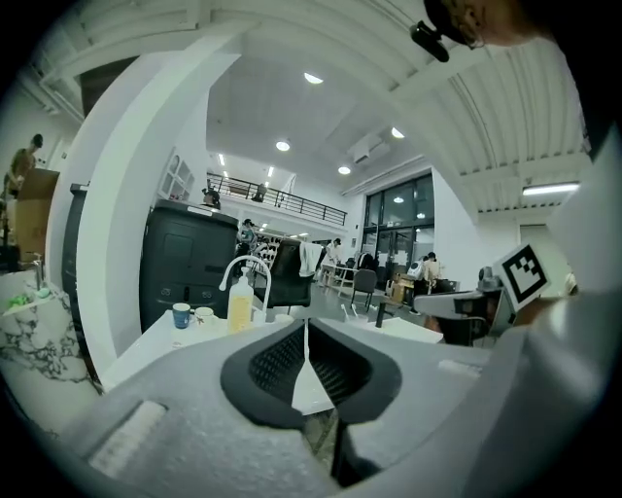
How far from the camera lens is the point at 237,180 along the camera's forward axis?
5.337 m

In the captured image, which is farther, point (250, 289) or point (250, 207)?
point (250, 207)

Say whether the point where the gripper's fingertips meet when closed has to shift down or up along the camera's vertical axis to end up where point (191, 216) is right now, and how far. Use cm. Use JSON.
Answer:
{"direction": "up", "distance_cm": 21.4}

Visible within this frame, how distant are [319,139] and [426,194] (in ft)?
13.694

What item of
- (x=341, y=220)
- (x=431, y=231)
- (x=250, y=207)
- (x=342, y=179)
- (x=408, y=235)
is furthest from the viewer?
(x=341, y=220)

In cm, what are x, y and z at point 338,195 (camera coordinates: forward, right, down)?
(721.0, 161.4, -265.8)

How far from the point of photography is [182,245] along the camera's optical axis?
2.112 feet

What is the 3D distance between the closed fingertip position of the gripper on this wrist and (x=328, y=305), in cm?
294.0

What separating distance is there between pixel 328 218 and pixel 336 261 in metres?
2.878

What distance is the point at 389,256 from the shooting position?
16.547 ft

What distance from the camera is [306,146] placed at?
15.999 ft

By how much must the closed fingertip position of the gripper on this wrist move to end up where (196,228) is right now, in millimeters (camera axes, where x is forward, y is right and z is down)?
(582, -614, -155)

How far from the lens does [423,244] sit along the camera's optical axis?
4.021m

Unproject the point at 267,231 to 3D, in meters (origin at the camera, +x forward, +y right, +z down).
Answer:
(6.237, -1.719, -0.639)

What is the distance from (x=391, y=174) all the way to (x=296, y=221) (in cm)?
435.1

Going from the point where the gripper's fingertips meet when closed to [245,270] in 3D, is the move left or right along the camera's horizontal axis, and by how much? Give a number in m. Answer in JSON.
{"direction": "left", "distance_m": 0.261}

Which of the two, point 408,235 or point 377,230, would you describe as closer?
point 408,235

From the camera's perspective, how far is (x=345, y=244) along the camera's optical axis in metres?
6.964

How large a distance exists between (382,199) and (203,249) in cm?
661.3

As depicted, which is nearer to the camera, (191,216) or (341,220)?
(191,216)

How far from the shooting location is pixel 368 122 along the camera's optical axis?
3487mm

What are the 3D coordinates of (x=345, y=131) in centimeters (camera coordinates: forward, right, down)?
(404.1, 126.5, -380.4)

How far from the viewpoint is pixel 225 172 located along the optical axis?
5.208 m

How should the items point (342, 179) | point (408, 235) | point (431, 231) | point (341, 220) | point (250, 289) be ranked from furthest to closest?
point (341, 220) > point (342, 179) > point (408, 235) > point (431, 231) > point (250, 289)

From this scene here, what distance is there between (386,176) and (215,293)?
645.7 centimetres

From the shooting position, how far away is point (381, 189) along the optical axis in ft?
18.541

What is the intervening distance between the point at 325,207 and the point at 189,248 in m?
6.641
